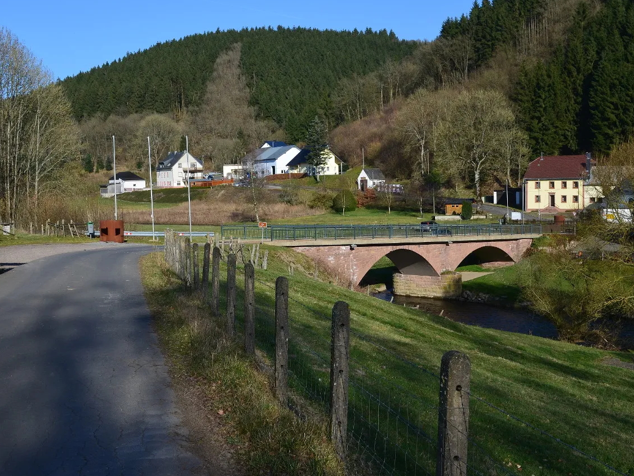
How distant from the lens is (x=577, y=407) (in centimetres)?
1527

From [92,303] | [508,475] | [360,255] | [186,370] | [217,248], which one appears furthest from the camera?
[360,255]

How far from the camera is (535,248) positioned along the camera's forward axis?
54.1 meters

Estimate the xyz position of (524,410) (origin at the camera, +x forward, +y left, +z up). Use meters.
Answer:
(13.12, -4.02, -3.33)

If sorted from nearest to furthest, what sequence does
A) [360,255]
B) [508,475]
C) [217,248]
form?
1. [508,475]
2. [217,248]
3. [360,255]

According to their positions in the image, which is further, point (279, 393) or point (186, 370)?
point (186, 370)

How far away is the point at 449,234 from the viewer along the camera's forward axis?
173 feet

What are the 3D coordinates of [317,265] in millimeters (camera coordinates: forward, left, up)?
(44463, -1, -1793)

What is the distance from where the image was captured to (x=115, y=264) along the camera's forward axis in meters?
28.7

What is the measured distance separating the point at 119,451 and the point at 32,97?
56463mm

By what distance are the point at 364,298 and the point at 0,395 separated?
70.5ft

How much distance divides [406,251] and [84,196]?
30.4 metres

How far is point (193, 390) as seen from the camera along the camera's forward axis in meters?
9.51

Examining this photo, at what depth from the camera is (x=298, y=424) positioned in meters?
7.20

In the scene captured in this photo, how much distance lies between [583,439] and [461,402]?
8614mm

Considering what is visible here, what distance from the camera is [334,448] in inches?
258

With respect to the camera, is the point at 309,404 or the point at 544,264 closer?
the point at 309,404

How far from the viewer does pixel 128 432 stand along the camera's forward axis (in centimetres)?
785

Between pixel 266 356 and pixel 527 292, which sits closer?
pixel 266 356

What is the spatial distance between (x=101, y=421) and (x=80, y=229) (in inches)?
1949

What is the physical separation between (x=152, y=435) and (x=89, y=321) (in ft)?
26.8

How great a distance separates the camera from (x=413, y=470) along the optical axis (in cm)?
756

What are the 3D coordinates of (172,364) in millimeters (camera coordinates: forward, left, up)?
(11043, 2354, -2048)
